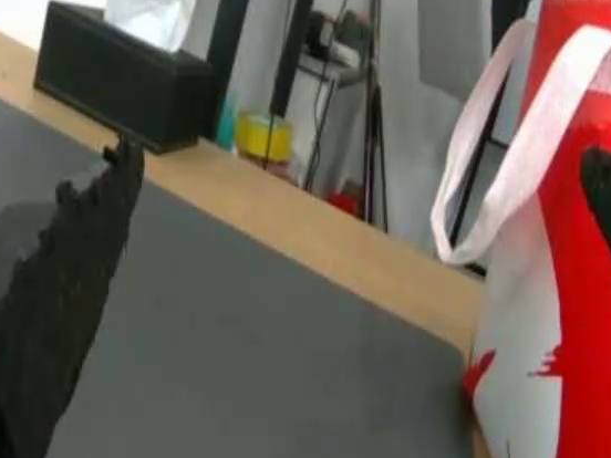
* **the spot at (297,9) range from camera:** 145.3 centimeters
* **depth margin the spot at (444,3) over the black tissue box at pixel (121,83):** 113.8 centimeters
* **the spot at (399,74) z distance from camera:** 287.2 centimeters
* **nearer item, the spot at (331,450) vs the spot at (195,28):** the spot at (331,450)
* **the spot at (225,128) depth (from camera):** 115.8 centimeters
* **depth reading for the spot at (441,349):** 56.0 centimeters
* **true distance the black tissue box at pixel (121,83) to the spot at (331,450):** 49.1 centimeters
